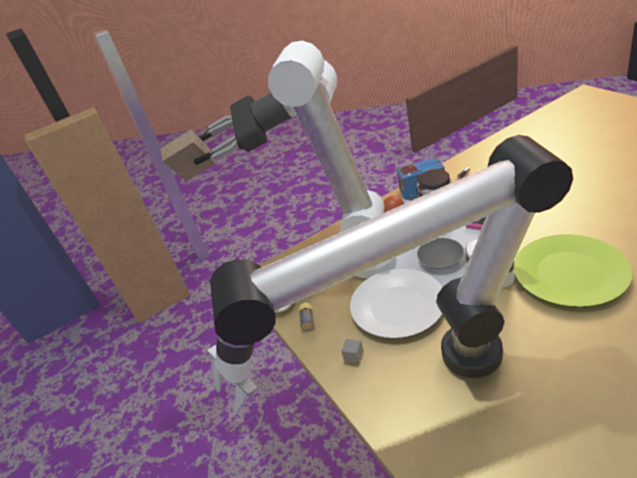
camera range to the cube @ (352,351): 3.7 feet
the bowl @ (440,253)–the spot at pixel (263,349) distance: 3.5 feet
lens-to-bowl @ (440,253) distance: 4.4 feet
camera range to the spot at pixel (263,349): 7.0 feet
